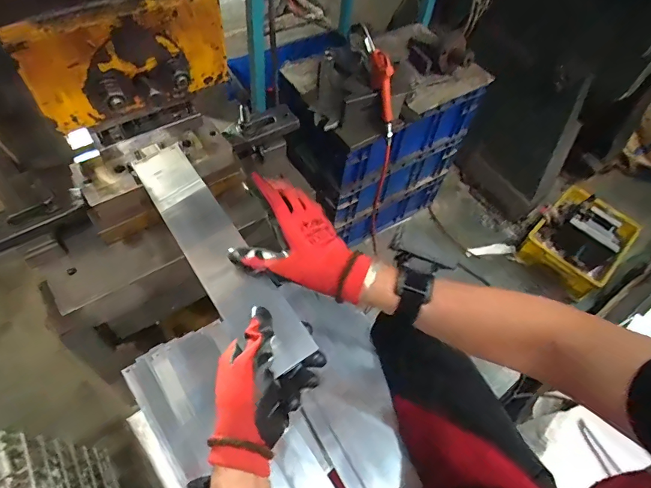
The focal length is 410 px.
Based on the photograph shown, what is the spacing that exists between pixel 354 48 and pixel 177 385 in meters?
0.917

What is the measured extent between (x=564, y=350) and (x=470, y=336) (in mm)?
81

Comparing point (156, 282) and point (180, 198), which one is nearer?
point (180, 198)

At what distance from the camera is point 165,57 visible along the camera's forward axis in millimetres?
369

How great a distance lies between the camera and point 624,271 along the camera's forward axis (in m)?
1.247

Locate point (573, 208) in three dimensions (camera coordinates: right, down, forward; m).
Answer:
(0.785, -0.113, 1.310)

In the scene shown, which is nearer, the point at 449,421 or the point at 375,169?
the point at 449,421

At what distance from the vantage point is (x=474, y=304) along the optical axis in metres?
0.403

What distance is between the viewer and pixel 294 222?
0.417 metres

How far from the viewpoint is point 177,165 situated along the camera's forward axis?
0.523m

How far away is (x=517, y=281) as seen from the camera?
4.469 feet

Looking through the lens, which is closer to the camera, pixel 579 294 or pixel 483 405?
pixel 483 405

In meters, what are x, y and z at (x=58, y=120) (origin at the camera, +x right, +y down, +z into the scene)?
(-0.230, -0.106, 0.356)

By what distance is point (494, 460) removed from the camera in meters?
0.479

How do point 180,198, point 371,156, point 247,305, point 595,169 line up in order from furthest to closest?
1. point 595,169
2. point 371,156
3. point 180,198
4. point 247,305

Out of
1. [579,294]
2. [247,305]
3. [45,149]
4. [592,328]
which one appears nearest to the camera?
[592,328]

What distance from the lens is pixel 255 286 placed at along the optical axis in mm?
432

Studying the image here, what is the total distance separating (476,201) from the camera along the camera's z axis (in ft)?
5.040

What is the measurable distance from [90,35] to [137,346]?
22.39 inches

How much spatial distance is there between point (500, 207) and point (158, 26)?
136.5cm

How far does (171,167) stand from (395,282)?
0.318 metres

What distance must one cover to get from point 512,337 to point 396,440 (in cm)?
25.0

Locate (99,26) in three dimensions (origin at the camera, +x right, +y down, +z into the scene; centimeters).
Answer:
(-17.6, -17.0, 32.2)
